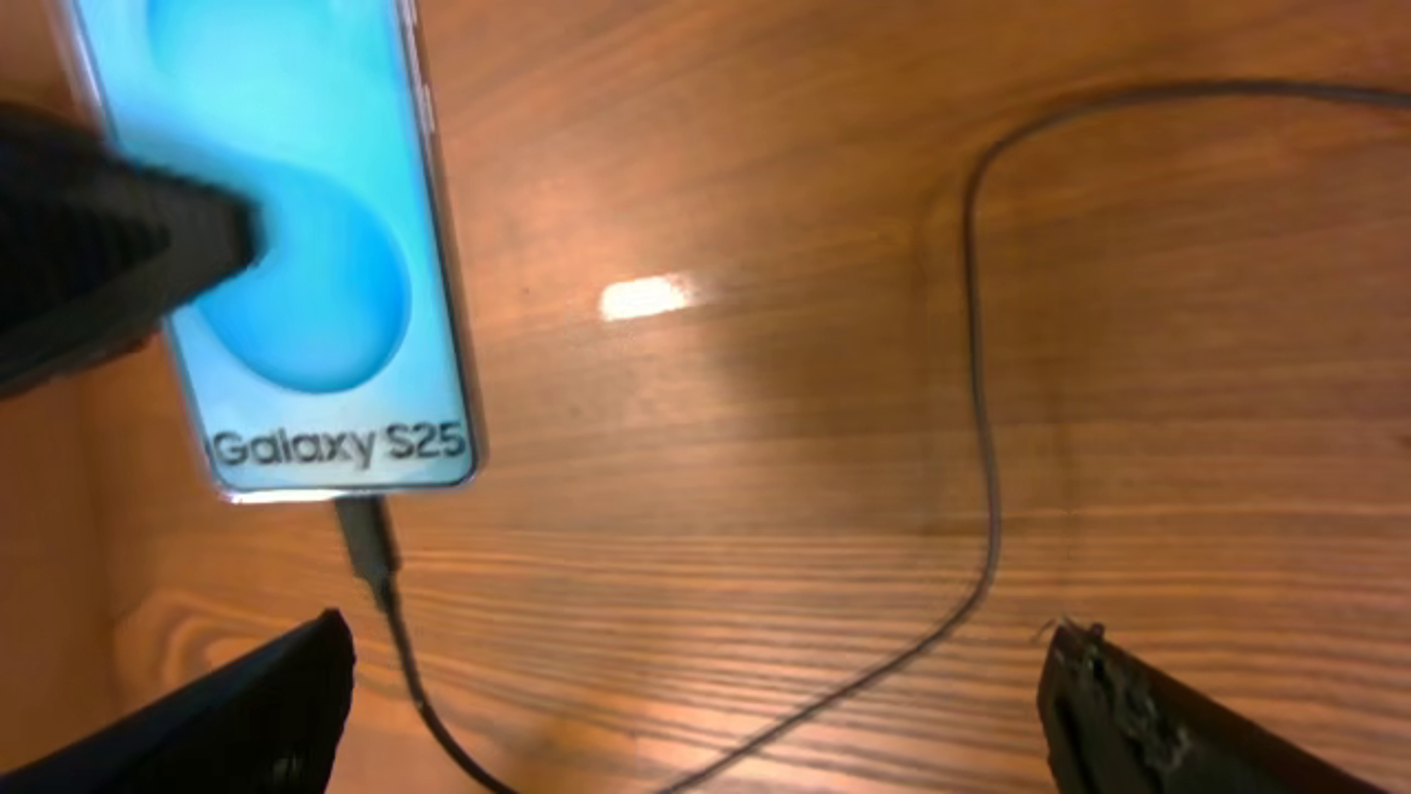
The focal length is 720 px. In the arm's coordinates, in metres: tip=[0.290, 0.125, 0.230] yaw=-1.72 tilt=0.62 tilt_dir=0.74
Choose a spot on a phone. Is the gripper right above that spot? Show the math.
Phone: pixel (261, 95)
Where the gripper would land: (974, 450)
Error right in the picture ≈ -0.107 m
Error up in the picture ≈ 0.093 m
Picture right, in the arm's axes = (cos(yaw), sin(yaw)) = (cos(-1.72), sin(-1.72)) = (-0.149, -0.989)
Picture up, in the arm's axes = (-sin(yaw), cos(yaw)) = (0.989, -0.149)
Move = error right × picture right + error up × picture up = -0.107 × (-0.149, -0.989) + 0.093 × (0.989, -0.149) = (0.108, 0.092) m
Goal = tip + move = (0.290, 0.125) + (0.108, 0.092) = (0.398, 0.217) m
Length of the move = √(0.108² + 0.092²) = 0.142 m
Lined up (within 0.02 m)? 0.142 ≥ 0.02, so no
